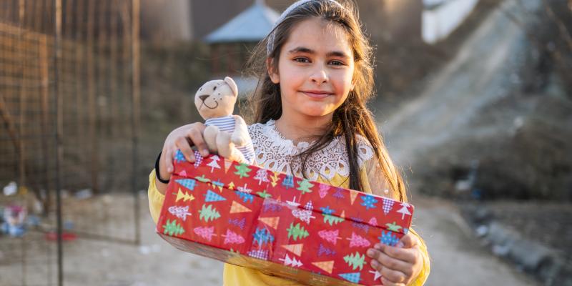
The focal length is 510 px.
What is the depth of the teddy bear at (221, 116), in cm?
132.1
